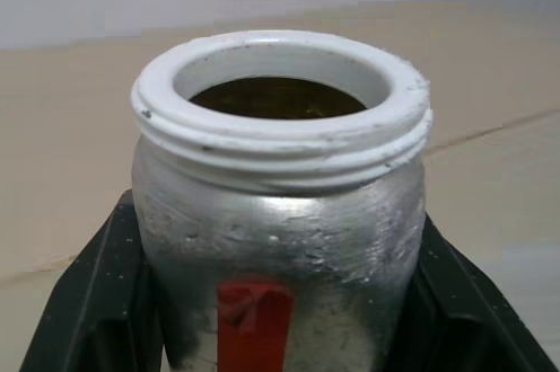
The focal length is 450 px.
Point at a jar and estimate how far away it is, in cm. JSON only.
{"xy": [282, 224], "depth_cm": 5.5}
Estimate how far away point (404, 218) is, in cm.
5.9
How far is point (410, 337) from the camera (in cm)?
6.6
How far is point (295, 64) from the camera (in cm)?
7.3
